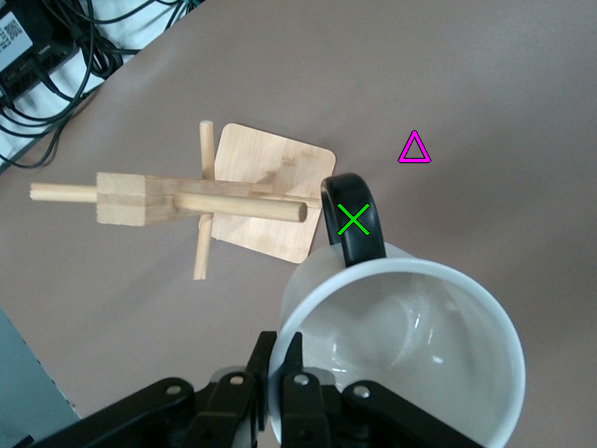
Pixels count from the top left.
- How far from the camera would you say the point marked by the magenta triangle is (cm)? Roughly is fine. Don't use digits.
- Forty-eight centimetres.
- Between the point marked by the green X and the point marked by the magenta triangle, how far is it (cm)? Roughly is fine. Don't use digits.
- Thirty-nine centimetres.
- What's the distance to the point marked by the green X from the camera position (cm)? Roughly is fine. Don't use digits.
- Thirteen centimetres.
